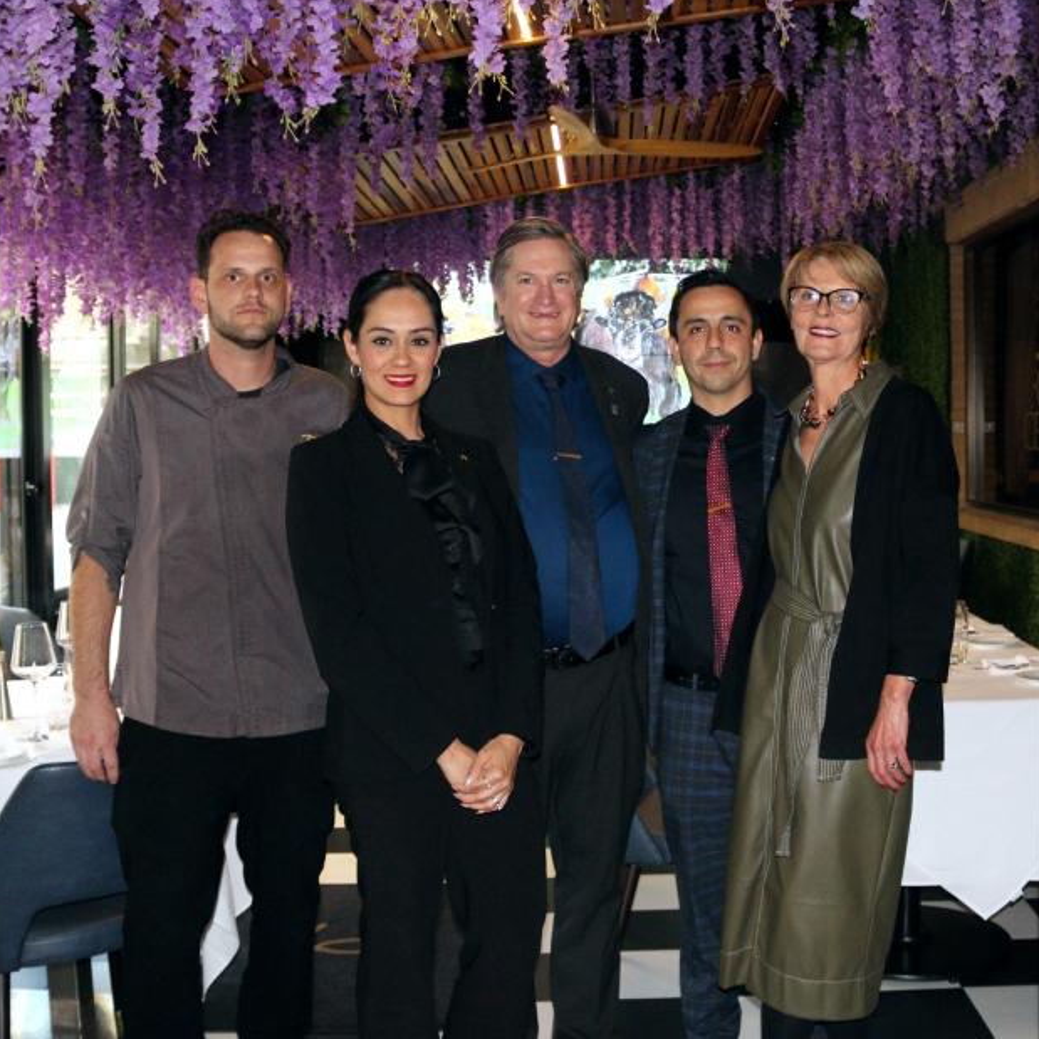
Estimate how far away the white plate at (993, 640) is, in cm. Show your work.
Edge pixels: (961, 639), (1020, 643)
True size ~ 18.0 cm
Size in the image = sqrt((1020 - 961)**2 + (643 - 639)**2) = 59 px
Focal length ~ 1280 px
Depth = focal length * true size / size in the image = 1280 * 18.0 / 59 = 390.5 cm
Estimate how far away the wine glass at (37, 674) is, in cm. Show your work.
Edge pixels: (18, 623), (49, 737)
True size ~ 26.7 cm
Size in the image = sqrt((49 - 18)**2 + (737 - 623)**2) = 118 px
Depth = focal length * true size / size in the image = 1280 * 26.7 / 118 = 289.6 cm
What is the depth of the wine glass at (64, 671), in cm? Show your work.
Edge pixels: (63, 599), (65, 727)
True size ~ 31.1 cm
Size in the image = sqrt((65 - 63)**2 + (727 - 599)**2) = 128 px
Depth = focal length * true size / size in the image = 1280 * 31.1 / 128 = 311.0 cm
